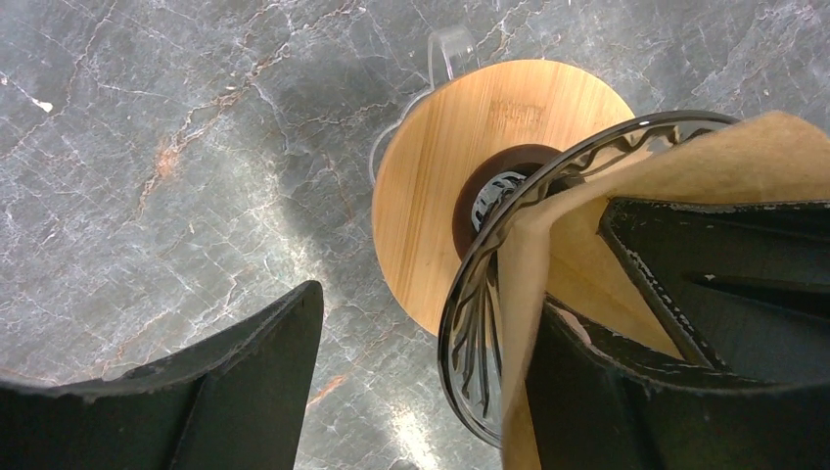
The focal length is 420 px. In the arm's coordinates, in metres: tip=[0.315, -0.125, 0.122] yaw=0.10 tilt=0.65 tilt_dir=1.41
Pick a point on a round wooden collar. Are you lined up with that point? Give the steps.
Round wooden collar: pixel (526, 102)
Spot straight below the gripper: (407, 273)
Gap right in the picture: about 0.046 m
Gap up in the picture: about 0.064 m
Picture right, in the arm's axes = (cos(yaw), sin(yaw)) = (cos(0.10), sin(0.10)) = (0.995, 0.100)
Picture up, in the arm's axes = (-sin(yaw), cos(yaw)) = (-0.100, 0.995)
Move = gap right * picture right + gap up * picture up = 0.046 * (0.995, 0.100) + 0.064 * (-0.100, 0.995) = (0.039, 0.068) m
New position = tip + move = (0.315, -0.125) + (0.039, 0.068) = (0.354, -0.057) m
Distance to move = sqrt(0.039^2 + 0.068^2) = 0.078 m
Lined up (within 0.02 m)? 0.078 >= 0.02, so no
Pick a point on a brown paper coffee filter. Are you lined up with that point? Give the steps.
Brown paper coffee filter: pixel (739, 171)
Spot straight below the gripper: (407, 273)
Gap right in the picture: about 0.076 m
Gap up in the picture: about 0.045 m
Picture right, in the arm's axes = (cos(yaw), sin(yaw)) = (cos(0.10), sin(0.10)) = (0.995, 0.100)
Picture up, in the arm's axes = (-sin(yaw), cos(yaw)) = (-0.100, 0.995)
Move = gap right * picture right + gap up * picture up = 0.076 * (0.995, 0.100) + 0.045 * (-0.100, 0.995) = (0.071, 0.052) m
New position = tip + move = (0.315, -0.125) + (0.071, 0.052) = (0.386, -0.073) m
Distance to move = sqrt(0.071^2 + 0.052^2) = 0.088 m
Lined up (within 0.02 m)? 0.088 >= 0.02, so no
